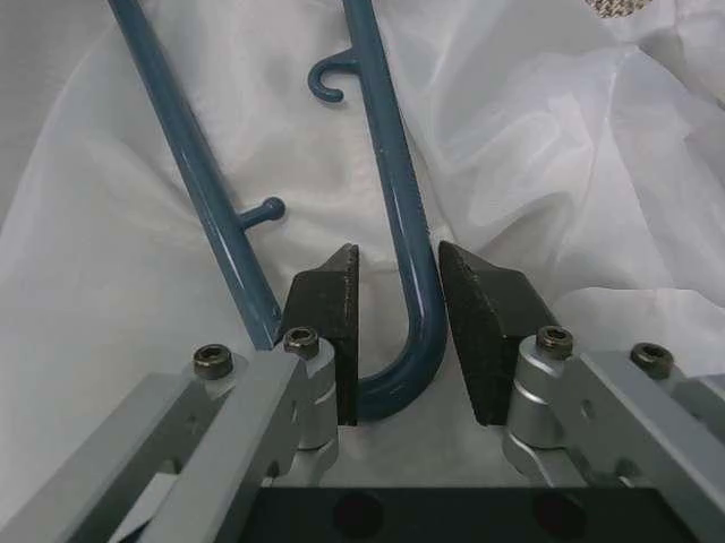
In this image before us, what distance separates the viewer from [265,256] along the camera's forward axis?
162 millimetres

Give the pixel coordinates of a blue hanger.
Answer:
(387, 170)
